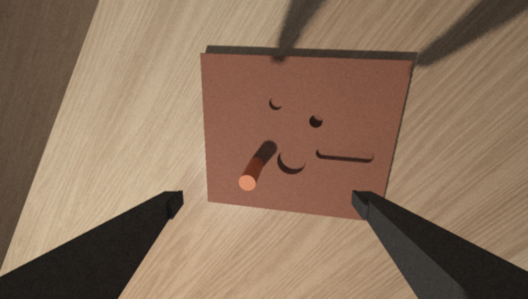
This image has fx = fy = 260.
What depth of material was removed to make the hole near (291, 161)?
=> 7mm
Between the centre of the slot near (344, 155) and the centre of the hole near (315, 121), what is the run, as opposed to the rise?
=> 39mm
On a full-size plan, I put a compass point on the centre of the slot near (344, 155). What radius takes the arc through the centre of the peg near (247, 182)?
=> 79mm
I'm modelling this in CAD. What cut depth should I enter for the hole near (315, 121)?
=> 10mm
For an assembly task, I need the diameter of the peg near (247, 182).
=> 14mm
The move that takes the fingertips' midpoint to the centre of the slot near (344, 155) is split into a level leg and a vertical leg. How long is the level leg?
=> 54mm
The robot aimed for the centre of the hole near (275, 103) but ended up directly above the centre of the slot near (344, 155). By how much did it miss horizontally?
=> 74mm
